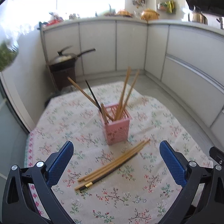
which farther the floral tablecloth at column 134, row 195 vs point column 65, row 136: Point column 65, row 136.
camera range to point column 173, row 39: 67 centimetres.
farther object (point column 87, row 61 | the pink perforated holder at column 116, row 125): Point column 87, row 61.
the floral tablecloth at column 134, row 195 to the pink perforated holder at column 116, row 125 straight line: 19 centimetres.
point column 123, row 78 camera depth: 129 centimetres.
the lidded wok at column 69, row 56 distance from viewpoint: 80 centimetres.
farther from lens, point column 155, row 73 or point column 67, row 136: Point column 155, row 73.
